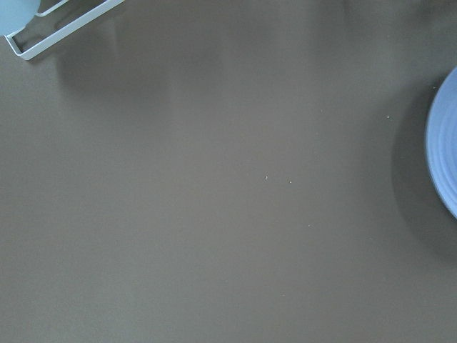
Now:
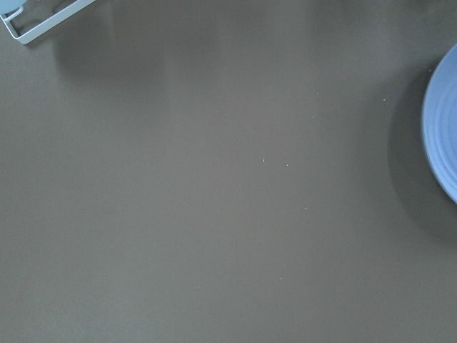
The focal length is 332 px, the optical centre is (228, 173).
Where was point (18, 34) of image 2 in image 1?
[21, 50]
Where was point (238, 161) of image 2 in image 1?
[241, 178]
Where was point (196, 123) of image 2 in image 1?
[199, 140]
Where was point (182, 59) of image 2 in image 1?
[185, 76]
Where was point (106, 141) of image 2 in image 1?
[109, 157]
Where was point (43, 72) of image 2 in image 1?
[46, 88]
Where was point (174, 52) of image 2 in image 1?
[177, 69]
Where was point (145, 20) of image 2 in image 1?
[148, 36]
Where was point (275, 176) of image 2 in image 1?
[278, 194]
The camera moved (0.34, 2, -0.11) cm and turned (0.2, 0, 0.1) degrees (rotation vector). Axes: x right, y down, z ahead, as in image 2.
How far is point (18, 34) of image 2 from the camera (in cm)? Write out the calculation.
In image 1: (21, 50)
Lens distortion: small
Corrected for the turn = (21, 50) rotated by (-0.2, 0, -0.1) degrees = (21, 52)
Shift in y = 52 − 34 = 18 px
Pixels from centre = 52 − 173 = -121 px
Depth = (focal length × move down − pixels from centre × move ahead) ÷ shift = (332 × 2 − (-121) × (-0.11)) ÷ 18 = (664 − 13.31) ÷ 18 = 650.69 ÷ 18 = 36.1 cm
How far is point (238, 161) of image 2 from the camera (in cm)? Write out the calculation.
In image 1: (241, 178)
Lens distortion: small
Corrected for the turn = (241, 178) rotated by (-0.2, 0, -0.1) degrees = (241, 179)
Shift in y = 179 − 161 = 18 px
Pixels from centre = 179 − 173 = 6 px
Depth = (focal length × move down − pixels from centre × move ahead) ÷ shift = (332 × 2 − 6 × (-0.11)) ÷ 18 = (664 − (-0.66)) ÷ 18 = 664.66 ÷ 18 = 36.9 cm
